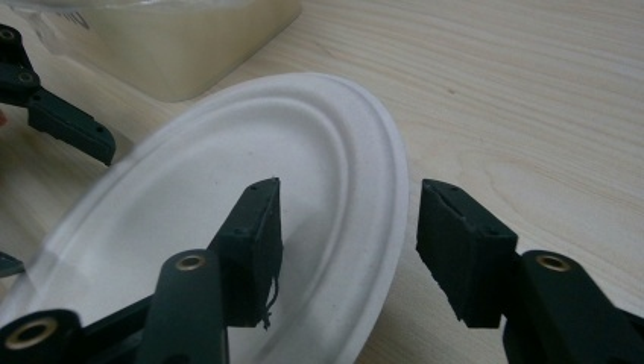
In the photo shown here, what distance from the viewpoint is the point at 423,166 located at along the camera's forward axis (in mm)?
166

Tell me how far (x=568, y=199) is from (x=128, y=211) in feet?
0.693

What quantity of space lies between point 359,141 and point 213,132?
0.305 ft

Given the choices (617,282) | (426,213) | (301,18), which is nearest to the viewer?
(426,213)

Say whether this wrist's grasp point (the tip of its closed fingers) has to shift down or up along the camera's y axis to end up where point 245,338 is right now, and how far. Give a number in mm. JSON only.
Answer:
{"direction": "down", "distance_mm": 41}

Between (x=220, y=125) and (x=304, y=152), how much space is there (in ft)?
0.182

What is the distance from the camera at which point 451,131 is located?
177 mm

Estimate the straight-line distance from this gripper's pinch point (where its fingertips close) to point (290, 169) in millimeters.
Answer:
49

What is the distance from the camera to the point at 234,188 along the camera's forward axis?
0.533ft

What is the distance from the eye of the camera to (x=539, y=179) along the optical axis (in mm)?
156

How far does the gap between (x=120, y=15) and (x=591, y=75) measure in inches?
10.10

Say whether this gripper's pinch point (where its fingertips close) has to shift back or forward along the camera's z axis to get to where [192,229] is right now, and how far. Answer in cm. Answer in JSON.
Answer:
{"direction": "forward", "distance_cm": 4.1}

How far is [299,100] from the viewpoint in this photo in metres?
0.163

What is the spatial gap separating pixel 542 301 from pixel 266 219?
57mm

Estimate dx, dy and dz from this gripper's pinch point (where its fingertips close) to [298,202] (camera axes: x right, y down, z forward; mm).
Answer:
(-18, 2, 24)

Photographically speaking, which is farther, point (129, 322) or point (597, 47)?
point (597, 47)

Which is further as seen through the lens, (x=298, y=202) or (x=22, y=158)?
(x=22, y=158)

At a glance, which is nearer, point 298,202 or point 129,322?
point 129,322

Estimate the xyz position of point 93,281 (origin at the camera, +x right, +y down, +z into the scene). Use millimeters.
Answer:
(-102, 45, 146)

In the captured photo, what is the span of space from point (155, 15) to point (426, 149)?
149 millimetres

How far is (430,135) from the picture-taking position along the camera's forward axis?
17.7 centimetres

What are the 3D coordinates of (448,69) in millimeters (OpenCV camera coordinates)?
(79, -70, 205)

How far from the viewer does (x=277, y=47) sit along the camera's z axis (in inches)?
9.18

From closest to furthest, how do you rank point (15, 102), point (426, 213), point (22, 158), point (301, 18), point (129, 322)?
point (129, 322) → point (426, 213) → point (15, 102) → point (22, 158) → point (301, 18)

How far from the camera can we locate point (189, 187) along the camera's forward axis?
0.168 m

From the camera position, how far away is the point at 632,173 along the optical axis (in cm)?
15.4

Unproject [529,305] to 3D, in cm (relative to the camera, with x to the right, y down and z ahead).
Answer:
(3.8, 2.3, 6.0)
